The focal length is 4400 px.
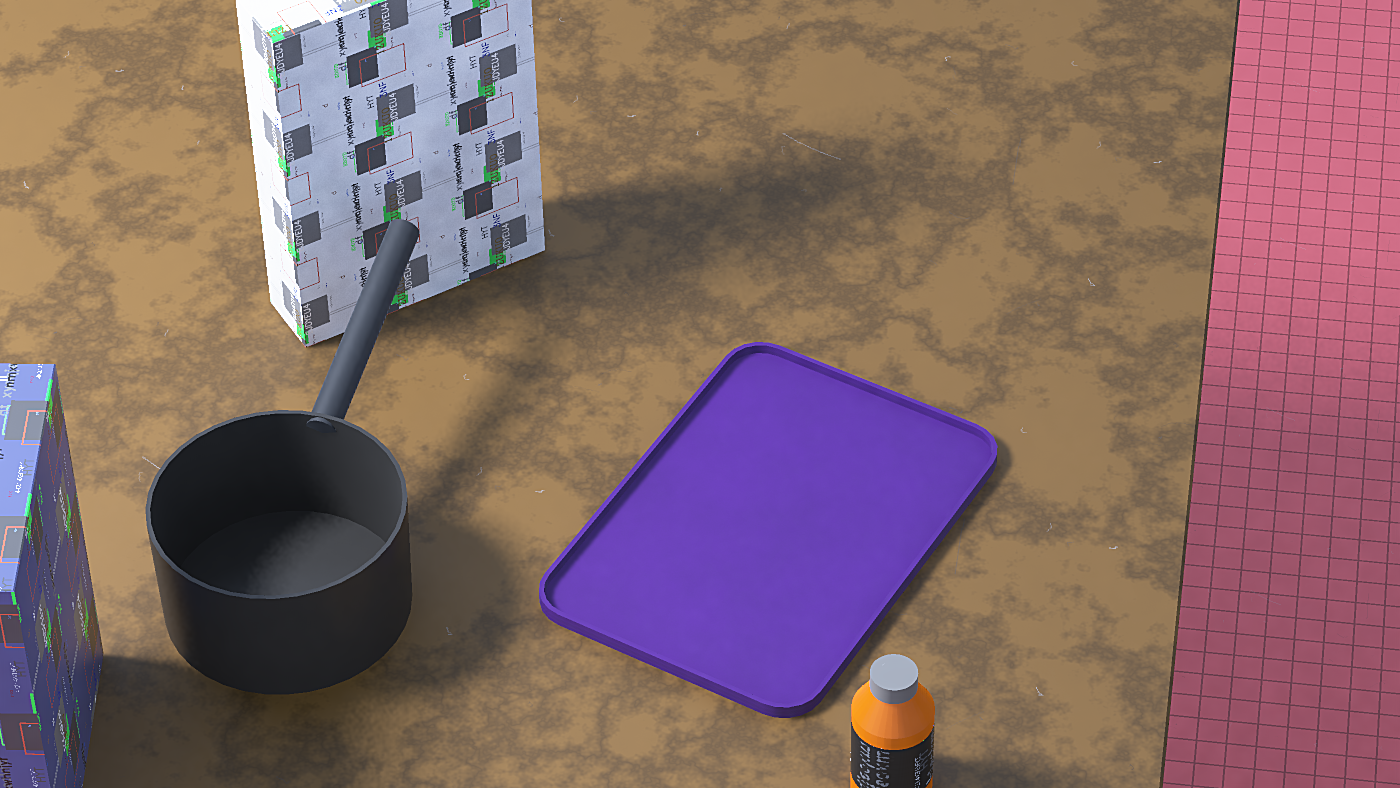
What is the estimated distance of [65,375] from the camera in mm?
3080

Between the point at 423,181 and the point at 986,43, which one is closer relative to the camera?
the point at 423,181

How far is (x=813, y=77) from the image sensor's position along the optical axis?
129.70 inches

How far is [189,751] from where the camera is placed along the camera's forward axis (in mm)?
2833

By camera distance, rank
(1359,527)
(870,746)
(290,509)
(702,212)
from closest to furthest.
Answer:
(870,746)
(290,509)
(702,212)
(1359,527)

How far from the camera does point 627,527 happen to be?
296.4 cm

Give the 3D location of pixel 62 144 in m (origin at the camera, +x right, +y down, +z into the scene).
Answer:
(-0.471, -0.184, 3.253)

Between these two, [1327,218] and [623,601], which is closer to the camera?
[623,601]

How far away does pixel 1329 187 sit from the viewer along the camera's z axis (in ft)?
14.946

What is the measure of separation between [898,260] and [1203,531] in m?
1.137

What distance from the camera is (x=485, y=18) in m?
2.987

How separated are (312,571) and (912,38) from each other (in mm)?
689

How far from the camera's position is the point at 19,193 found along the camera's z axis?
321.6 centimetres

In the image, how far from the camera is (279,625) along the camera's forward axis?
2.817 metres

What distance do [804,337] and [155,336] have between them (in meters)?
0.458

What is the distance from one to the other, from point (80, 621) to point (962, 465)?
615 mm

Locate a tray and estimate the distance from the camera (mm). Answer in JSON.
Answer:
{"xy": [769, 528], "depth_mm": 2961}

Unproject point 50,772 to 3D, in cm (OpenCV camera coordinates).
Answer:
(-39.8, 23.2, 269.5)
